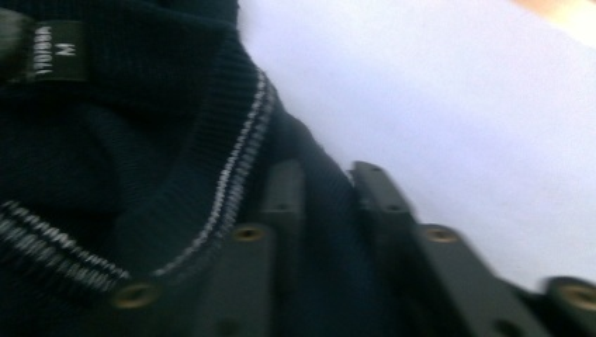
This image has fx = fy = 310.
Could you estimate how far the spot at (x=113, y=249) is from the camera, in m? -> 0.100
Is the spot at (x=402, y=271) nearer the camera than the spot at (x=470, y=68) is? -> Yep
The spot at (x=51, y=83) is how far from the camera, in m? -> 0.146
